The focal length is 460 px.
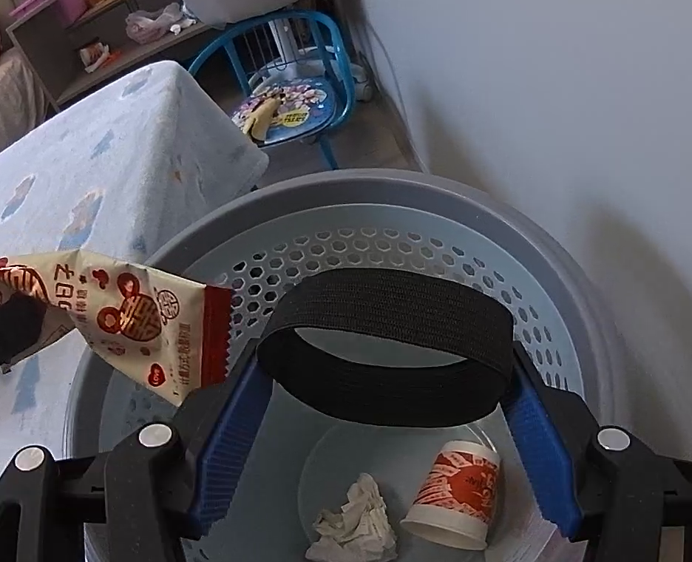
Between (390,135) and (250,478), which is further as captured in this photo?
(390,135)

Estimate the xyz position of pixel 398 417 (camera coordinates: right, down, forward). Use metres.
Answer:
(0.015, 0.040, 0.127)

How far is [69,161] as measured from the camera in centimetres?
46.0

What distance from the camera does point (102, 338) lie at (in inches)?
5.26

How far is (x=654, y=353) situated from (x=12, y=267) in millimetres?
330

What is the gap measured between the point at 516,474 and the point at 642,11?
340 mm

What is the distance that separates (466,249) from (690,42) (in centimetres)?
15.7

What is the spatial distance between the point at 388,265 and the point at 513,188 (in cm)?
19.1

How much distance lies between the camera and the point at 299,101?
0.902 meters

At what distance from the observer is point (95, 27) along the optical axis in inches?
49.89

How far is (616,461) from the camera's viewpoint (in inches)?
2.64

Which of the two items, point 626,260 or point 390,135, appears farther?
point 390,135

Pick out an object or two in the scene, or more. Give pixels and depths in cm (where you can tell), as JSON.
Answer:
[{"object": "black elastic band", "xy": [392, 328]}, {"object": "paper cup", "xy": [453, 491], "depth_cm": 31.4}, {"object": "wrapper", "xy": [119, 315], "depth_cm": 12.9}, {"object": "crumpled tissue", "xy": [355, 528], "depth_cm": 34.2}]

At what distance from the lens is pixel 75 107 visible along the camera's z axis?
23.22 inches

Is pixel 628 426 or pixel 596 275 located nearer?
pixel 628 426

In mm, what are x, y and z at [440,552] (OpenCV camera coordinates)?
(74, 234, 332)

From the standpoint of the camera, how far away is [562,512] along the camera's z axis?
6.8 cm

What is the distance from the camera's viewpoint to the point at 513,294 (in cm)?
22.6
